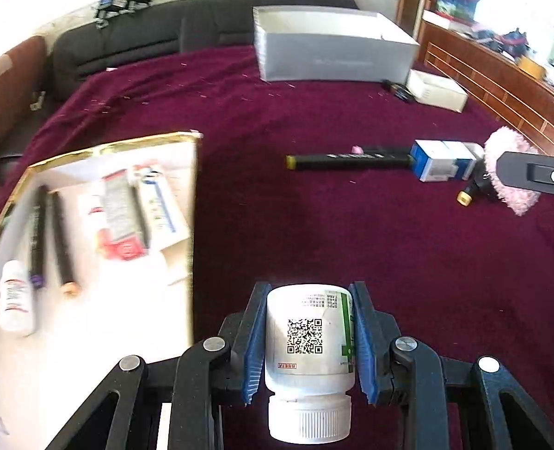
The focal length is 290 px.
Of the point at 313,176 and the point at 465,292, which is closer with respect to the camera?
the point at 465,292

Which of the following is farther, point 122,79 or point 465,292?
point 122,79

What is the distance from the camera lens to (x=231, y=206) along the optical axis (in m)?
0.26

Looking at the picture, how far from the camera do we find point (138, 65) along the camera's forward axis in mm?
549

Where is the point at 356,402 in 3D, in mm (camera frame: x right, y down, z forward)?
(48, 114, 150)

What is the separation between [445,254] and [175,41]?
1.46 metres

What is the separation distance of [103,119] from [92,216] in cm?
24.1

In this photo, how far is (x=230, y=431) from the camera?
0.14 m

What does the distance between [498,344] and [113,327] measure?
302 mm

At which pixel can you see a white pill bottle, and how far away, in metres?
[308, 350], 0.084 metres

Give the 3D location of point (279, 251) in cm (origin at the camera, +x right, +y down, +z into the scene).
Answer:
(0.2, 2.1, 22.8)

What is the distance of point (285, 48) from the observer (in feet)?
1.30

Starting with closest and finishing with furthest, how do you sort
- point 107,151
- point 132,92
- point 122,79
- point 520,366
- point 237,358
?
point 237,358
point 520,366
point 107,151
point 132,92
point 122,79

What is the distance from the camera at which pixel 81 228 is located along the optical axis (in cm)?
23.5

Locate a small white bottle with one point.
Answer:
(16, 300)

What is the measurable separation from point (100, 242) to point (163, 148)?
0.397ft

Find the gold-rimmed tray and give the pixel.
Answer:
(187, 202)

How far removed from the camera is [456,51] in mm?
886

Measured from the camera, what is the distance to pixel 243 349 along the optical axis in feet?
0.25

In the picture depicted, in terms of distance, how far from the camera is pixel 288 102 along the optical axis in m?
0.40
